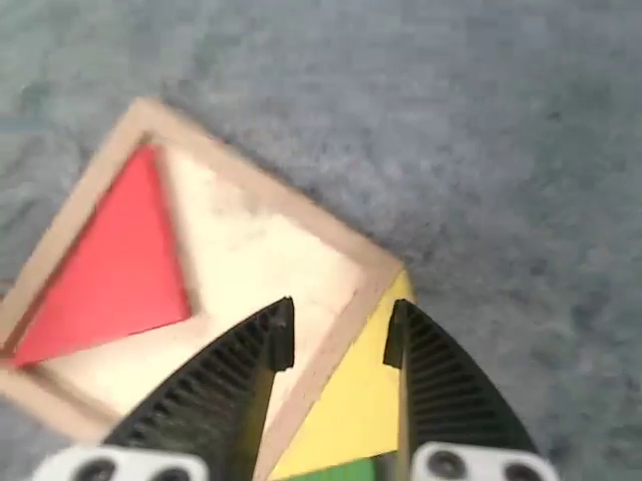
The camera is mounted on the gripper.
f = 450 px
Question: Depth of the tray located at [263, 201] from the viewer?
(A) 38.7 cm
(B) 18.1 cm
(C) 8.5 cm
(D) 82.7 cm
Answer: (B)

Question: Depth of the spot at pixel [467, 217] from the viewer?
(A) 38.4 cm
(B) 18.6 cm
Answer: (B)

Question: Depth of the spot at pixel [163, 328] from the viewer?
(A) 18.2 cm
(B) 31.4 cm
Answer: (A)

Question: Depth of the spot at pixel [560, 52] from the viewer?
(A) 18.7 cm
(B) 28.6 cm
(C) 43.6 cm
(D) 66.6 cm
Answer: (A)

Question: Depth of the spot at pixel [399, 286] from the viewer?
(A) 17.9 cm
(B) 29.4 cm
Answer: (A)

